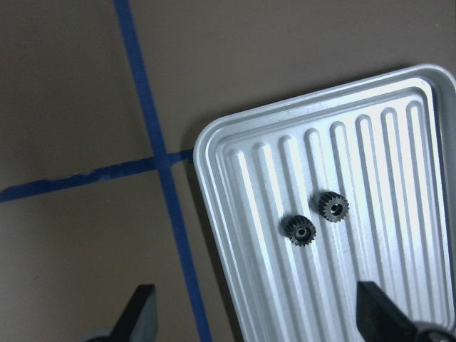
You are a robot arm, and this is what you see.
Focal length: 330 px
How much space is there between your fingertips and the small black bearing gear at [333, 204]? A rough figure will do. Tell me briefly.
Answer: 118 mm away.
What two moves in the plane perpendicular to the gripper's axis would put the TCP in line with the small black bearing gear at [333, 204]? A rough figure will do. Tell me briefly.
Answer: Shift 67 mm to the right and 22 mm up.
